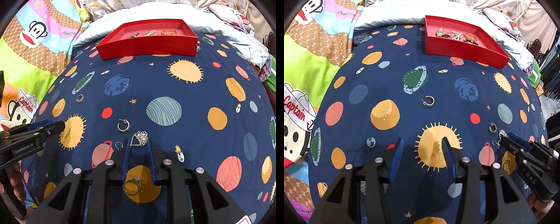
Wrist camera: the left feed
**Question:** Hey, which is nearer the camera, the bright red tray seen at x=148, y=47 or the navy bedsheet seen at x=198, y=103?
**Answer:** The navy bedsheet.

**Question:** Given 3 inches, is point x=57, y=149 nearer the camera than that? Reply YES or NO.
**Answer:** NO.

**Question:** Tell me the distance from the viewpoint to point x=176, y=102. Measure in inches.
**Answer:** About 6 inches.

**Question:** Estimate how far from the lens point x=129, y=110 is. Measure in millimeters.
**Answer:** About 158 millimeters.

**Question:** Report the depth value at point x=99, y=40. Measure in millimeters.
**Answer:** About 394 millimeters.

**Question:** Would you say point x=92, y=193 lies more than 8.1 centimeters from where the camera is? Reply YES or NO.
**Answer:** NO.

